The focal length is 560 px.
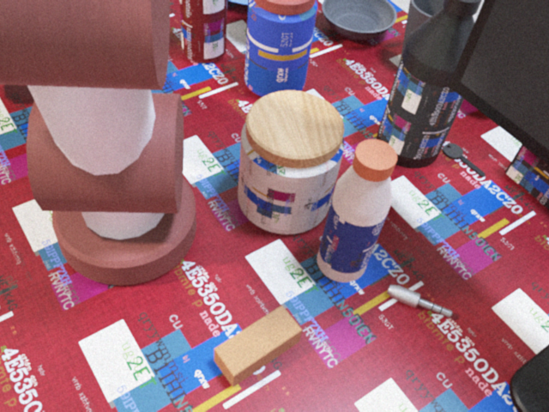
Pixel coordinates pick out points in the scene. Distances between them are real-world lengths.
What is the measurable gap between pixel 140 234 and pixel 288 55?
0.252 m

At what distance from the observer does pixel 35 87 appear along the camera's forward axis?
31.6 cm

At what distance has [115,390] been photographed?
1.389 ft

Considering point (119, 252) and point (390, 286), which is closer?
point (119, 252)

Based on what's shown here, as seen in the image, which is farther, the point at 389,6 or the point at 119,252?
the point at 389,6

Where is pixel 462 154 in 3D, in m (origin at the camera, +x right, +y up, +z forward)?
(0.203, 0.056, 0.610)

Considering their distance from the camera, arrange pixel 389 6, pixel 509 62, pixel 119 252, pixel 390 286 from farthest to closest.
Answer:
pixel 389 6
pixel 390 286
pixel 119 252
pixel 509 62

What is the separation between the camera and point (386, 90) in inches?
26.39

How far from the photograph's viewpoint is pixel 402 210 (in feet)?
1.827

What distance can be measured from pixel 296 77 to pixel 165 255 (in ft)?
0.865

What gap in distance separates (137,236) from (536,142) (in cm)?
32.0

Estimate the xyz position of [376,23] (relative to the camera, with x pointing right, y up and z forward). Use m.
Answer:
(0.134, 0.240, 0.745)

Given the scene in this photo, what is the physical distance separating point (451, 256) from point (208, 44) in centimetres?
35.7

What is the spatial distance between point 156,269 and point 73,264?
0.070 metres

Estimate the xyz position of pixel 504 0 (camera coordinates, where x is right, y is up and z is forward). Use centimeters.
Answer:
(15.9, 14.2, 39.1)

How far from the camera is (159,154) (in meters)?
0.395

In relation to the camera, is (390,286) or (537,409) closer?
(537,409)

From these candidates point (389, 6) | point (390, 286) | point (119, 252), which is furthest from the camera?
point (389, 6)

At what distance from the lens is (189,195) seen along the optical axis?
1.645ft

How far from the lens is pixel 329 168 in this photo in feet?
1.532

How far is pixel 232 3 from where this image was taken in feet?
2.482

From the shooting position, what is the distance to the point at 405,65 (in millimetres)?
521

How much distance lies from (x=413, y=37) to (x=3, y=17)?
1.197 ft
